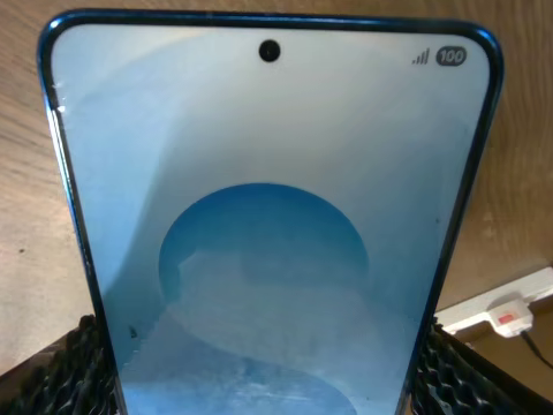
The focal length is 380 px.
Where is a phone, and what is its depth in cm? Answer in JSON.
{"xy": [267, 136], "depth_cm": 6.5}
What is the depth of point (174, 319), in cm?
8.4
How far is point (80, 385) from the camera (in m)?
0.077
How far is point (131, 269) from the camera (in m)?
0.078
